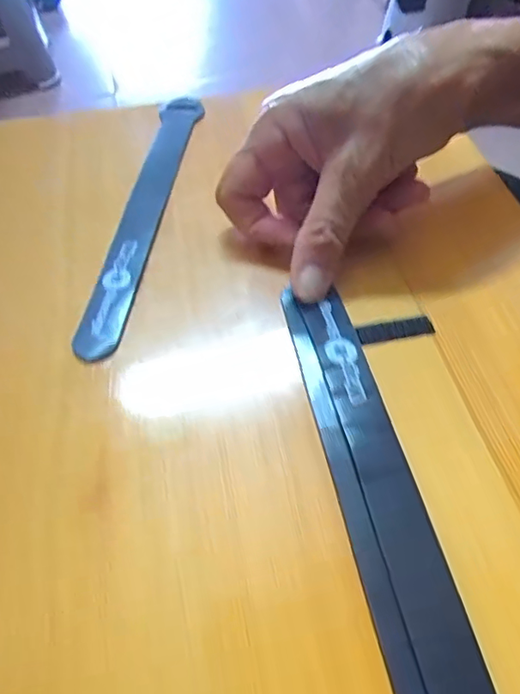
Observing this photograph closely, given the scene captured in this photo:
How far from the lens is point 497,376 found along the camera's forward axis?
227mm

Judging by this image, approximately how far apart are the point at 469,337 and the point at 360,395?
61 millimetres

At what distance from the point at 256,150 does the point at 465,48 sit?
92 millimetres

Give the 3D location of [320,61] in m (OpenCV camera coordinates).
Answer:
(0.255, -1.201, 2.268)

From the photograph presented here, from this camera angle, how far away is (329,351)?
0.216 meters

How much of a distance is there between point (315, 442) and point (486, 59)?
16.5cm

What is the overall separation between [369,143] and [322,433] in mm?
118

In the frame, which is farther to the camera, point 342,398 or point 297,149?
point 297,149

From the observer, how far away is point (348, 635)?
0.177 m

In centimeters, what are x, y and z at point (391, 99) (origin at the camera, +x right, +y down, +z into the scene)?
(5.2, -9.7, 21.1)

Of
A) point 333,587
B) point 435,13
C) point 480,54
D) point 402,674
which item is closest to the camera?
point 402,674

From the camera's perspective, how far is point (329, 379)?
0.209 metres

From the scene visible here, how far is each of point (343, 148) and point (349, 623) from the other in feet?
0.590

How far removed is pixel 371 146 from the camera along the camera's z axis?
0.715 ft

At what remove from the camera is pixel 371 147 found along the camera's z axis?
218 mm

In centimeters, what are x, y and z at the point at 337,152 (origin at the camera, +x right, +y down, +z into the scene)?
(3.2, -8.1, 22.5)

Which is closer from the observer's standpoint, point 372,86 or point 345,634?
point 345,634

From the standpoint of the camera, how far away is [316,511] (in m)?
0.197

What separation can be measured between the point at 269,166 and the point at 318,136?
2.5 centimetres

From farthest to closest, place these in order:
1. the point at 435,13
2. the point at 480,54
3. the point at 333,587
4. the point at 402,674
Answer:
1. the point at 435,13
2. the point at 480,54
3. the point at 333,587
4. the point at 402,674

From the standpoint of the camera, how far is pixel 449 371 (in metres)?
0.226

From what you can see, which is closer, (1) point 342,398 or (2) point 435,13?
(1) point 342,398

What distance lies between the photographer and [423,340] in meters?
0.226
